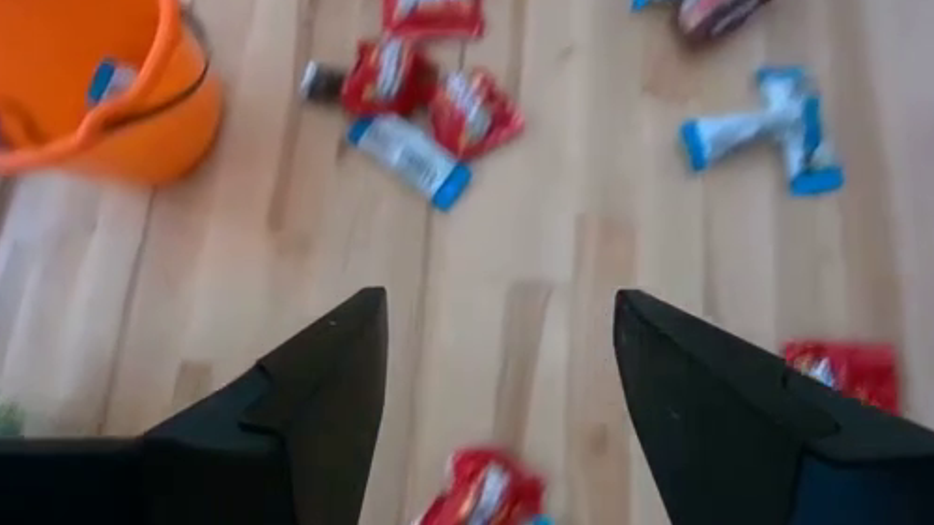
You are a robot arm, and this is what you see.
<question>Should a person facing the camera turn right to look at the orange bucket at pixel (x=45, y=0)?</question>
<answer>yes</answer>
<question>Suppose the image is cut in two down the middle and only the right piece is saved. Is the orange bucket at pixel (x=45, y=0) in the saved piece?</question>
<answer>no</answer>
